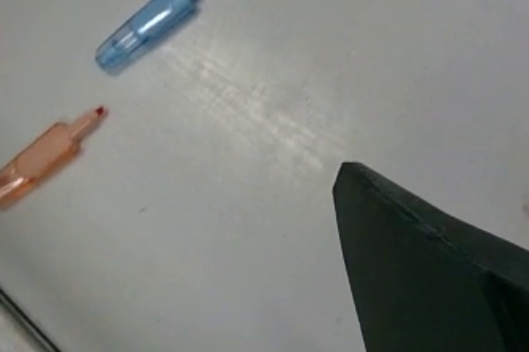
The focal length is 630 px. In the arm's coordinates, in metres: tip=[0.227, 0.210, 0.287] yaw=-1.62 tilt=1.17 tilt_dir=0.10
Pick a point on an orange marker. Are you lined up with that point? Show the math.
Orange marker: at (56, 147)
Spot straight below the gripper: (313, 236)
Error right in the picture ≈ -0.180 m
Error up in the picture ≈ 0.065 m
Picture right, in the arm's axes = (cos(yaw), sin(yaw)) = (cos(-1.62), sin(-1.62)) = (-0.049, -0.999)
Picture up, in the arm's axes = (-sin(yaw), cos(yaw)) = (0.999, -0.049)
Move = error right × picture right + error up × picture up = -0.180 × (-0.049, -0.999) + 0.065 × (0.999, -0.049) = (0.074, 0.177) m
Target = tip + move = (0.227, 0.210) + (0.074, 0.177) = (0.301, 0.387) m
Length of the move = √(0.074² + 0.177²) = 0.192 m
Lined up (within 0.02 m)? 0.192 ≥ 0.02, so no
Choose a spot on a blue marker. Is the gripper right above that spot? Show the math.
Blue marker: at (172, 3)
Spot straight below the gripper: (313, 236)
Error right in the picture ≈ -0.089 m
Error up in the picture ≈ 0.164 m
Picture right, in the arm's axes = (cos(yaw), sin(yaw)) = (cos(-1.62), sin(-1.62)) = (-0.049, -0.999)
Picture up, in the arm's axes = (-sin(yaw), cos(yaw)) = (0.999, -0.049)
Move = error right × picture right + error up × picture up = -0.089 × (-0.049, -0.999) + 0.164 × (0.999, -0.049) = (0.168, 0.081) m
Target = tip + move = (0.227, 0.210) + (0.168, 0.081) = (0.395, 0.291) m
Length of the move = √(0.168² + 0.081²) = 0.187 m
Lined up (within 0.02 m)? 0.187 ≥ 0.02, so no
